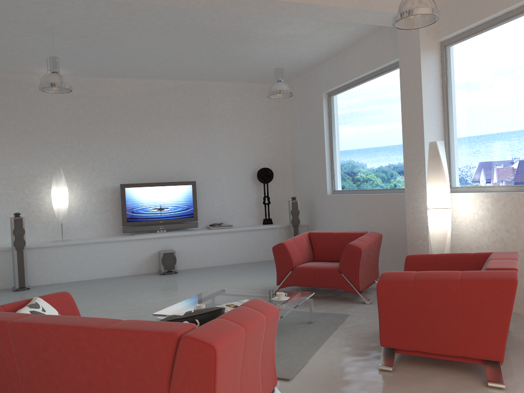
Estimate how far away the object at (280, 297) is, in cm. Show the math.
Edges: (271, 300), (289, 297)
Physical span ≈ 17.9 cm
Apparent span = sqrt((289 - 271)^2 + (300 - 297)^2) = 18 px
Focal length ≈ 450 px
Depth = focal length * physical span / apparent span = 450 * 17.9 / 18 = 447.5 cm
